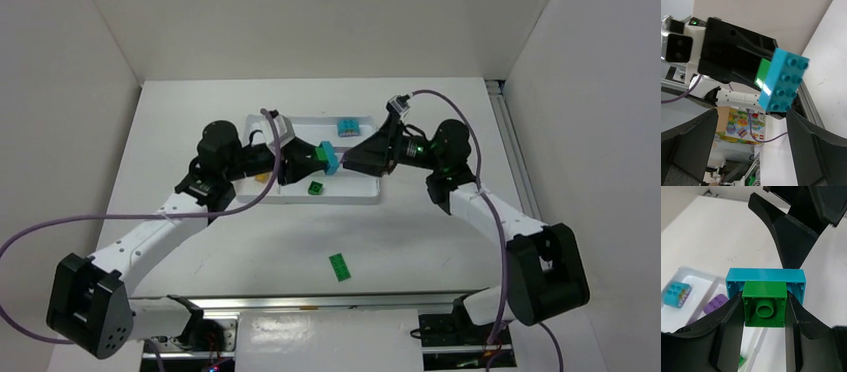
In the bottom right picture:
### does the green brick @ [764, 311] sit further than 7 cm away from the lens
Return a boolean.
True

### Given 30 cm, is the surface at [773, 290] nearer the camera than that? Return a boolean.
True

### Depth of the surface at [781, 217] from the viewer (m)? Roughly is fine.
0.21 m

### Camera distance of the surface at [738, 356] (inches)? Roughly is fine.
5 in

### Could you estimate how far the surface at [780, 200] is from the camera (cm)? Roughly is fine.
71 cm

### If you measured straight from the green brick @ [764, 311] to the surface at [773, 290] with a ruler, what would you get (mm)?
18 mm

